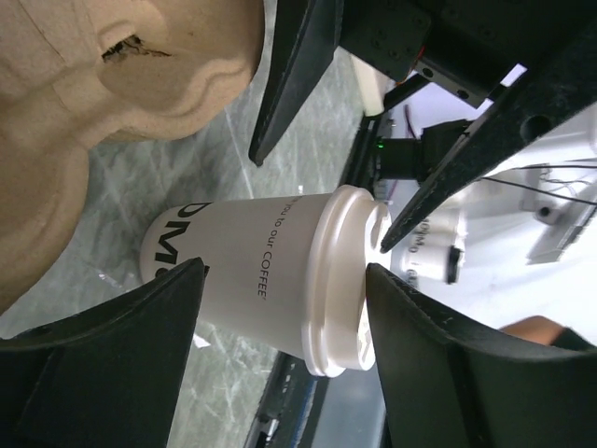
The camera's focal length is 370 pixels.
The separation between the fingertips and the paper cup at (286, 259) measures 0.2in.
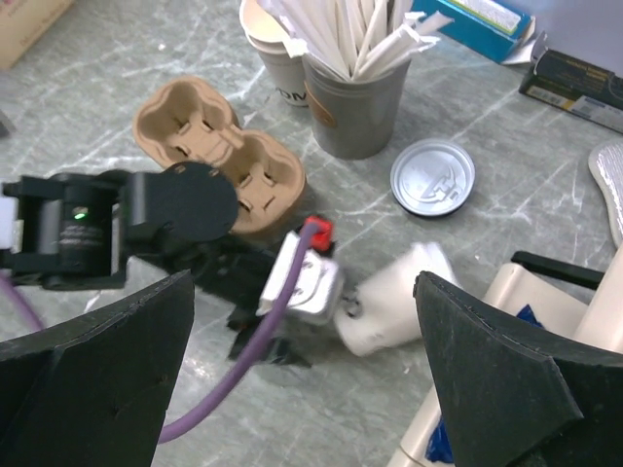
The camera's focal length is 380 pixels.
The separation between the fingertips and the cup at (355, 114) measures 10.8in.
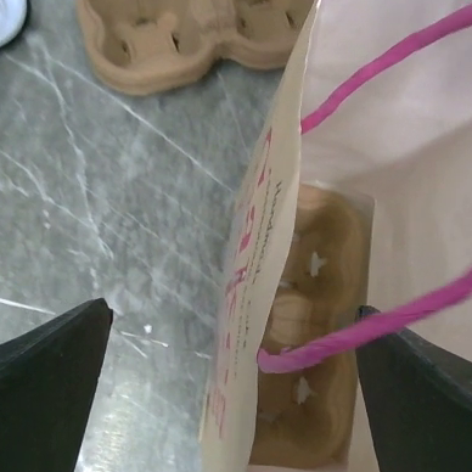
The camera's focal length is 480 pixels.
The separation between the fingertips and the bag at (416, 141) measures 7.3in.
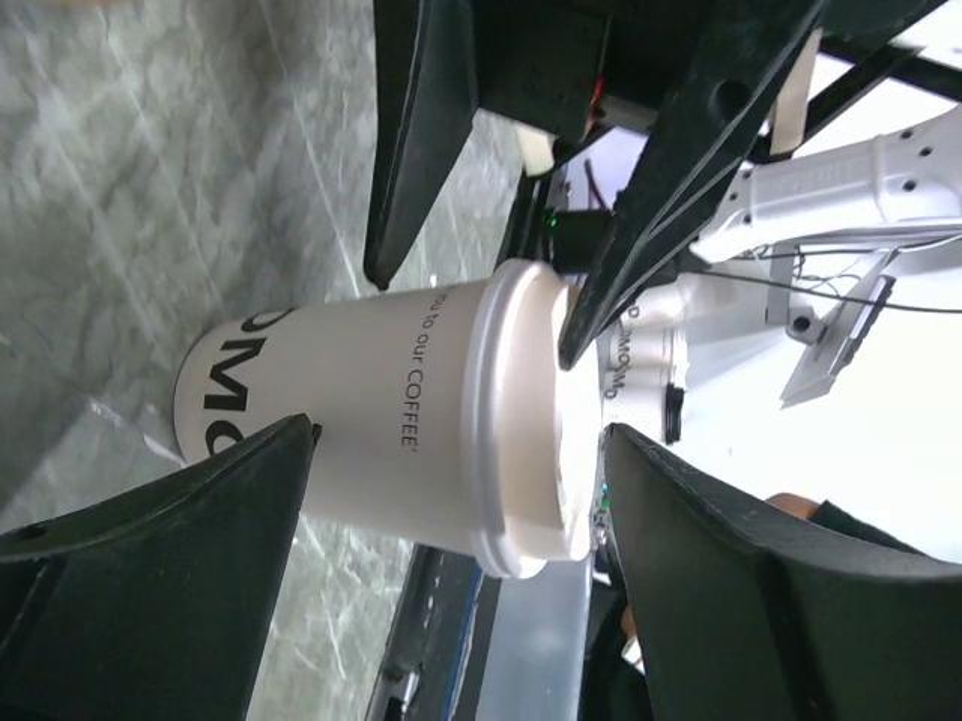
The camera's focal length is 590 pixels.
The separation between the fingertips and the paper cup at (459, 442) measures 0.6in.
